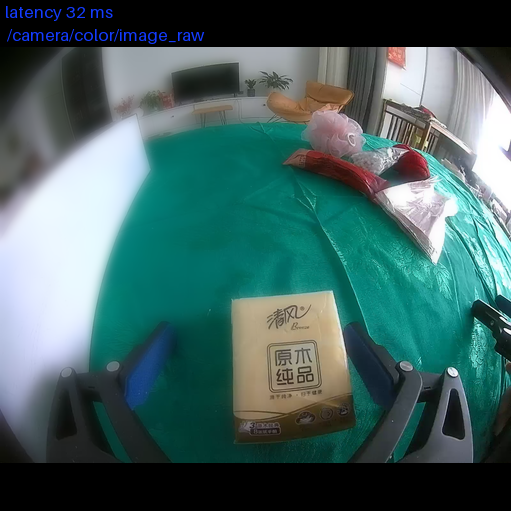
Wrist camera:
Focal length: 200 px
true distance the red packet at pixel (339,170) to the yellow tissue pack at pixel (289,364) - 209 mm
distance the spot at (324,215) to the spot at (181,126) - 2754 mm
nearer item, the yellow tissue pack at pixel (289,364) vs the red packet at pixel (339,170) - the yellow tissue pack
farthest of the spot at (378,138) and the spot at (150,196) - the spot at (378,138)
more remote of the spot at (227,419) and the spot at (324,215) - the spot at (324,215)
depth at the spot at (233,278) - 133 mm
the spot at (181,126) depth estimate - 1958 mm
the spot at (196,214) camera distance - 174 mm
